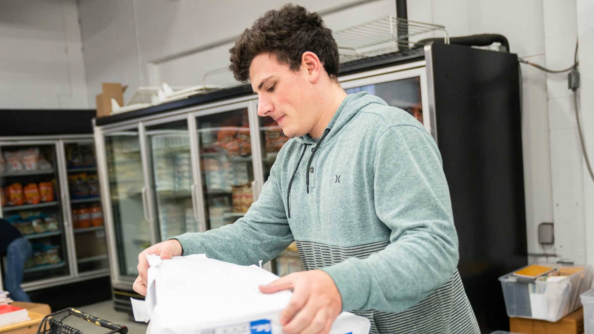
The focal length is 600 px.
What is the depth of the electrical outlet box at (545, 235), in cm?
384.8
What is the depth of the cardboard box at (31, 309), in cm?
378.7
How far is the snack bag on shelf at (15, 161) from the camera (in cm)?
642.6
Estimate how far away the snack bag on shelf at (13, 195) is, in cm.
648.0
